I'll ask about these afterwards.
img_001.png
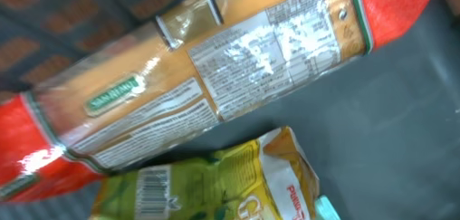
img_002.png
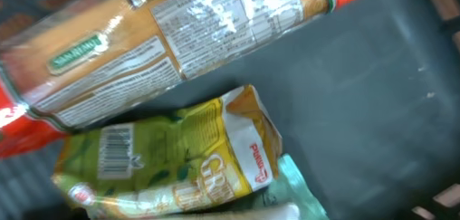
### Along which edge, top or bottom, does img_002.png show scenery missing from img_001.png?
bottom

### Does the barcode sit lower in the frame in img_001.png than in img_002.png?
yes

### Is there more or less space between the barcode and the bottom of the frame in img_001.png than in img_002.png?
less

